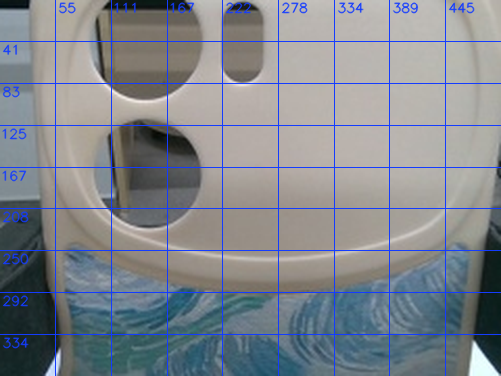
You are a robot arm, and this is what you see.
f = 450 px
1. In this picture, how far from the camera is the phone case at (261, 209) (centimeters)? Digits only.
7.5
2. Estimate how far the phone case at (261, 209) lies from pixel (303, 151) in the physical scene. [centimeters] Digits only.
1.2
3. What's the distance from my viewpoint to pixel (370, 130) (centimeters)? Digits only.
7.4
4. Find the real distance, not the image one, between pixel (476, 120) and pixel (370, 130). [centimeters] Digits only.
1.7
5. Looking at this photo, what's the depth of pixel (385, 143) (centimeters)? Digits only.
7.4
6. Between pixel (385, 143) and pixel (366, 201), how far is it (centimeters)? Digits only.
1.0
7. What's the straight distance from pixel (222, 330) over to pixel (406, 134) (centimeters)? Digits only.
4.4
